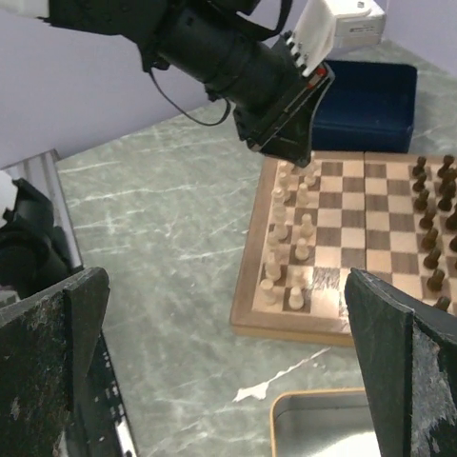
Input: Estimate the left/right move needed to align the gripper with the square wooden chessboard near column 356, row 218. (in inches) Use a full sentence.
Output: The lateral shift required before the jaws line up with the square wooden chessboard near column 356, row 218 is 5.9 in to the right.
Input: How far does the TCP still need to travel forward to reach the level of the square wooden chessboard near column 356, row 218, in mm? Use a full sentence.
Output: The approach-axis offset between the TCP and the square wooden chessboard near column 356, row 218 is 260 mm.
